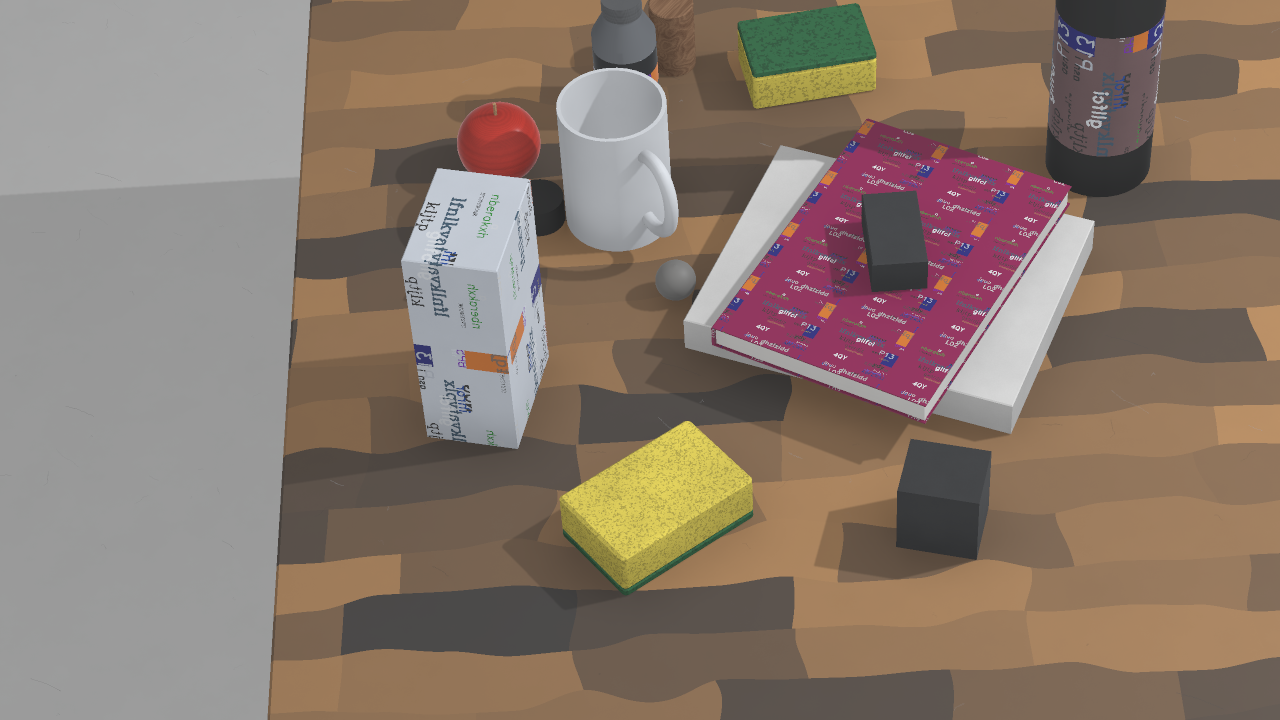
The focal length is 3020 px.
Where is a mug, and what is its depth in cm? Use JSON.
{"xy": [616, 159], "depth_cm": 210.6}
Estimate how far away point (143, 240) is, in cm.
329.9
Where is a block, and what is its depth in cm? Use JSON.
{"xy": [943, 499], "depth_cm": 192.4}
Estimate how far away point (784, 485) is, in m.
2.011
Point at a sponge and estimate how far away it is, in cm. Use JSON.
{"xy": [656, 507], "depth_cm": 195.3}
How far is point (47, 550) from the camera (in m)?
3.000
